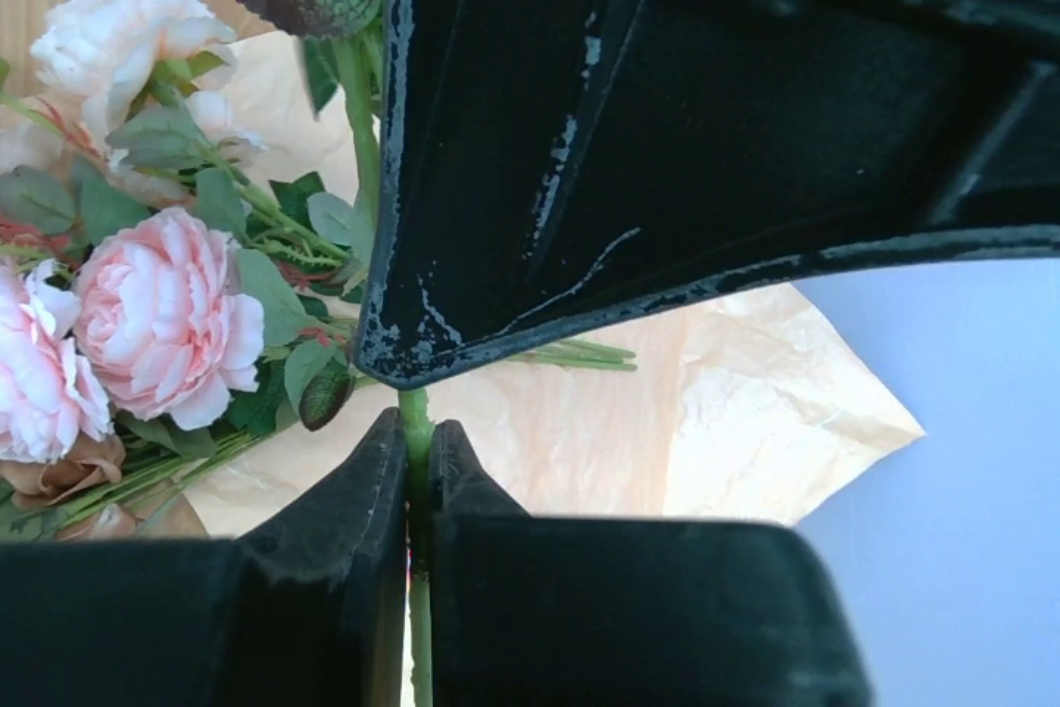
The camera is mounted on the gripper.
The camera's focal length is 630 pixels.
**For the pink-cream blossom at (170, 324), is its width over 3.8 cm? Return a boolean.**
true

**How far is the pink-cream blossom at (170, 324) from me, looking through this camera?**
0.209 m

